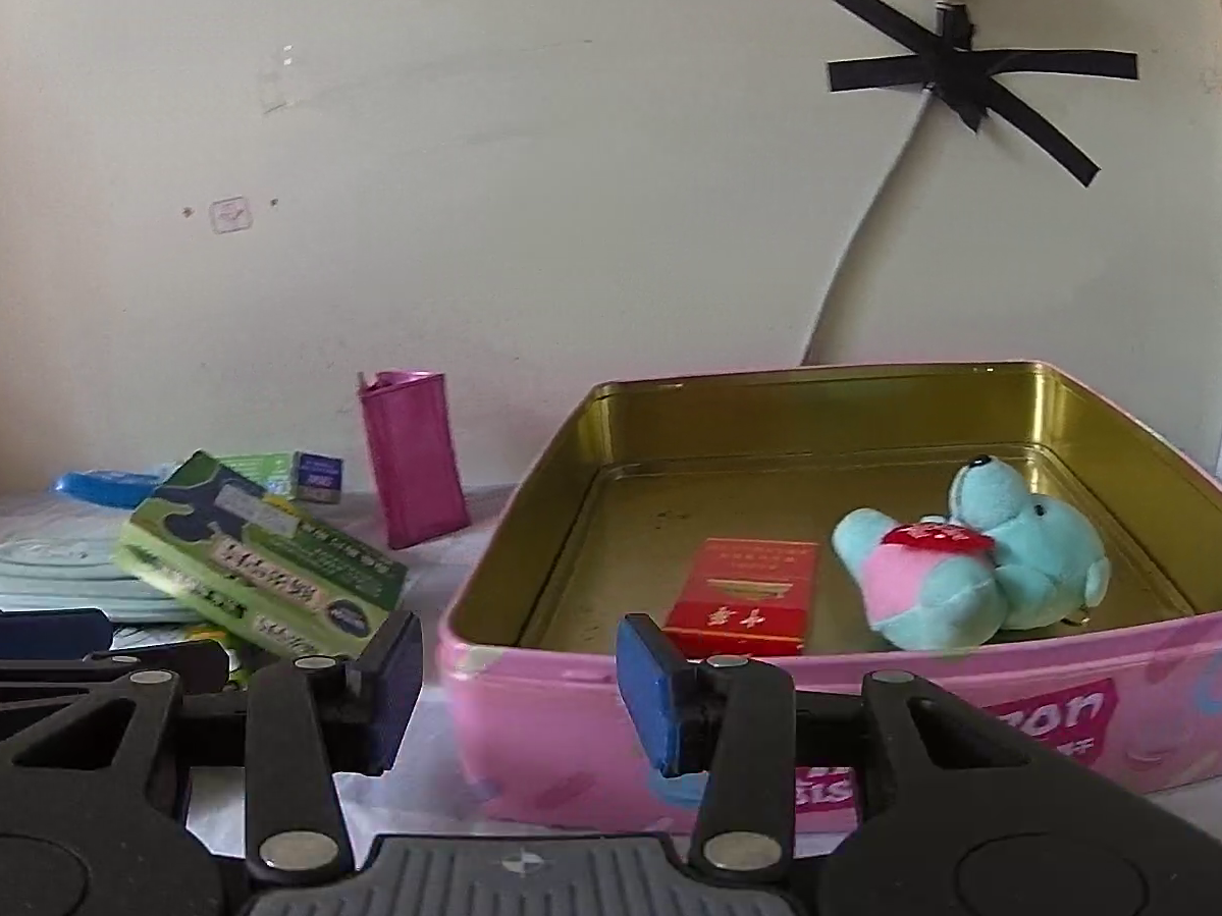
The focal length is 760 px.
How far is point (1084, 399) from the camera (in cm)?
34.0
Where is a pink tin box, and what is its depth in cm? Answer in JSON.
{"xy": [1027, 709], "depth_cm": 16.8}
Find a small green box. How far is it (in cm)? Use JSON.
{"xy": [289, 470], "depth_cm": 43.9}
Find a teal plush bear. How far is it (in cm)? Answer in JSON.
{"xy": [976, 572], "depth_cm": 23.0}
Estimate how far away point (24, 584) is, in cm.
34.3
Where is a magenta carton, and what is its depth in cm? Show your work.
Location: (412, 454)
Edge pixels: (371, 463), (454, 448)
Size in pixels = sqrt((454 - 371)**2 + (463 - 448)**2) = 84 px
Real size ~ 4.9 cm
Depth = focal length * real size / size in pixels = 760 * 4.9 / 84 = 44.3 cm
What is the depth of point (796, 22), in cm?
37.9
